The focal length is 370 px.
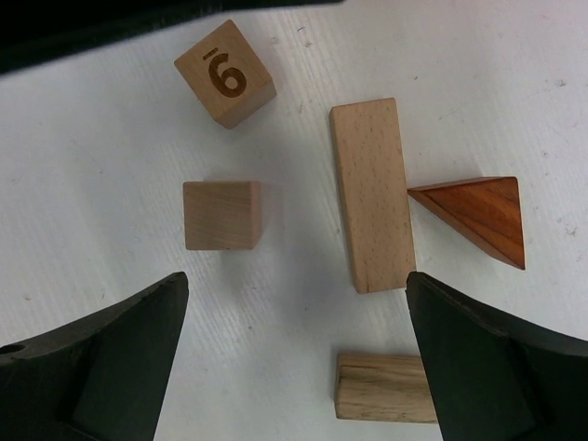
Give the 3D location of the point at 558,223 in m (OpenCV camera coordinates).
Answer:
(0.137, 0.002, 0.184)

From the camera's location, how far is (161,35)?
17.9cm

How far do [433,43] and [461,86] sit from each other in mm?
25

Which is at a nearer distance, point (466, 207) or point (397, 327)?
point (466, 207)

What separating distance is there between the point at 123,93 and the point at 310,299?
140 mm

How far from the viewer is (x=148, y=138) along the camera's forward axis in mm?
185

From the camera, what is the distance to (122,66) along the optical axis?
0.595 ft

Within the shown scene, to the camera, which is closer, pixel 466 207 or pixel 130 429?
pixel 130 429

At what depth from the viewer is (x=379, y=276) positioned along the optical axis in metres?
0.175

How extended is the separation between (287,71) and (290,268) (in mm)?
98

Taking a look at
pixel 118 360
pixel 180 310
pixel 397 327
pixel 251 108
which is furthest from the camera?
pixel 397 327

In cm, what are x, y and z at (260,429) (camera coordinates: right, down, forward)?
(-1.9, 11.6, 20.0)

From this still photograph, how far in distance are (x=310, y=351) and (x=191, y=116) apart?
5.35 inches

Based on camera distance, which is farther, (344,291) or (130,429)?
(344,291)

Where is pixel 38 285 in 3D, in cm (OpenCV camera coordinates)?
(-13.5, 3.4, 19.3)

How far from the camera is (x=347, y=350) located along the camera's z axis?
0.636ft

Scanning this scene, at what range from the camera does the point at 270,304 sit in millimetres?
192

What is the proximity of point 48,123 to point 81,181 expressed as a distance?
0.107 feet

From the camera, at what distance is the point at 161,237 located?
19.0 cm

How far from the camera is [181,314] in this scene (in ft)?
0.465

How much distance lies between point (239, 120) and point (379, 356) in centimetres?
14.0

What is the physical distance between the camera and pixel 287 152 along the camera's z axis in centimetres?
18.4

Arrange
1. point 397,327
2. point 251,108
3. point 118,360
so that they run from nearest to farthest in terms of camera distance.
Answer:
point 118,360 → point 251,108 → point 397,327
